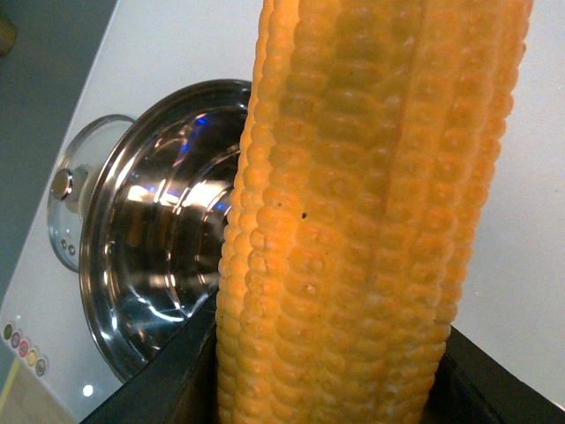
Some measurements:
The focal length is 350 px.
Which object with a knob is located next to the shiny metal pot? A clear glass lid is next to the metal pot.
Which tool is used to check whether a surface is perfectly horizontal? A spirit level
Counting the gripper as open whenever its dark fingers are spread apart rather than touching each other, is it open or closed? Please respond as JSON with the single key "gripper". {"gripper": "open"}
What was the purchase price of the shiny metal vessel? The price of the metal vessel cannot be determined from the photo.
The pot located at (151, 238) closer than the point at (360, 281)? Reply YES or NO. NO.
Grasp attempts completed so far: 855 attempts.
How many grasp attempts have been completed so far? A total of 855 grasp attempts have been completed so far.
